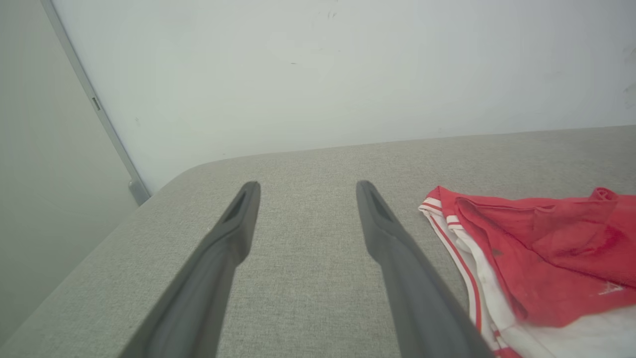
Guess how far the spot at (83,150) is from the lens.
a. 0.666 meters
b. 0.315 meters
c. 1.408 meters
a. 0.666 meters

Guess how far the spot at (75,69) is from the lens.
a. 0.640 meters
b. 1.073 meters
a. 0.640 meters

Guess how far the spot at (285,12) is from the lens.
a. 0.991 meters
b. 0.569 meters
b. 0.569 meters

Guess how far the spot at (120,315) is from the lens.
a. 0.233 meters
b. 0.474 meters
a. 0.233 meters

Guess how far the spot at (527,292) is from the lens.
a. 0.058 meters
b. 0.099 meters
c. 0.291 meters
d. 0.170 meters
d. 0.170 meters

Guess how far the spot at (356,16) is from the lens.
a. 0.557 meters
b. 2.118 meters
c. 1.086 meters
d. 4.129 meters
a. 0.557 meters

